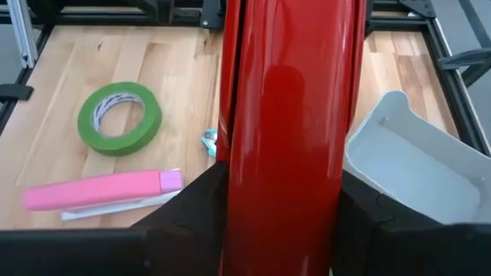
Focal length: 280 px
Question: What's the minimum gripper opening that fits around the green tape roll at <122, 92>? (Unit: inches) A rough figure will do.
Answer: 5 in

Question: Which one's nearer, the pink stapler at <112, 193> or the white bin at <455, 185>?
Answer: the pink stapler

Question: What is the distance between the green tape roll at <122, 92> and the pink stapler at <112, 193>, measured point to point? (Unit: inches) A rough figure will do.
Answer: 7 in

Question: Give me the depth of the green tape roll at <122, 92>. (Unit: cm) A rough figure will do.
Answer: 44 cm

